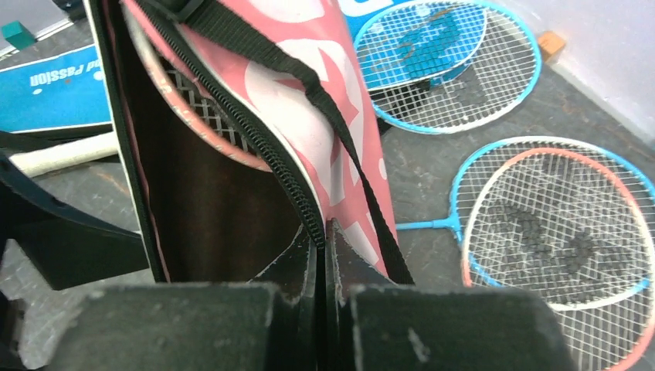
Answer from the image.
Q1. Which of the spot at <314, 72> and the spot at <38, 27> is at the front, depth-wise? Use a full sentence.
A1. Comparing how far the spot at <314, 72> and the spot at <38, 27> are from the camera, the nearer is the spot at <314, 72>.

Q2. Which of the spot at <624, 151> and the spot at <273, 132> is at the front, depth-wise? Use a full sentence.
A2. Comparing how far the spot at <624, 151> and the spot at <273, 132> are from the camera, the nearer is the spot at <273, 132>.

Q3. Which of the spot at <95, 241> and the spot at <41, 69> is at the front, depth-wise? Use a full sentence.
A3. Comparing how far the spot at <95, 241> and the spot at <41, 69> are from the camera, the nearer is the spot at <95, 241>.

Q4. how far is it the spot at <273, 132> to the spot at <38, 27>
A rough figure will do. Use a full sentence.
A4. Measured in 3D, the distance from the spot at <273, 132> to the spot at <38, 27> is 58 cm.

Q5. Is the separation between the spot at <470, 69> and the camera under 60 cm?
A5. Yes

